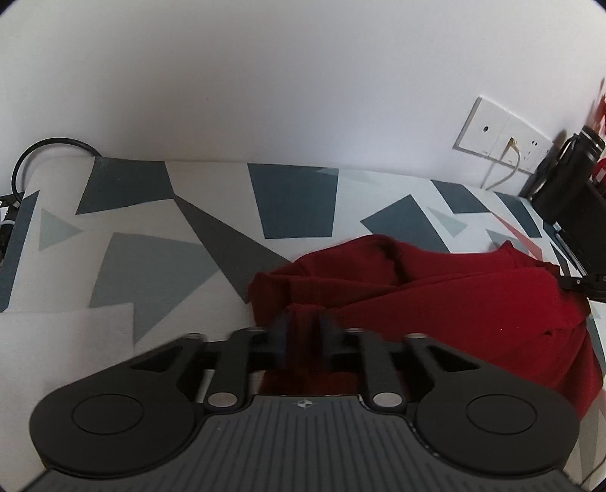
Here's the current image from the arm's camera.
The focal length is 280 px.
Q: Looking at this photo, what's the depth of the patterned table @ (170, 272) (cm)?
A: about 19.1 centimetres
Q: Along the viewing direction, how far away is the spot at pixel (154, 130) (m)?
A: about 0.240 metres
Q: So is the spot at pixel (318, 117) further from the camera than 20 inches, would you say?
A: nope
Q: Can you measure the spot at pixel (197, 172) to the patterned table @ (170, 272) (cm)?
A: about 12.4 centimetres
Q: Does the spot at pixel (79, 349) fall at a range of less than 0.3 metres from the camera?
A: yep
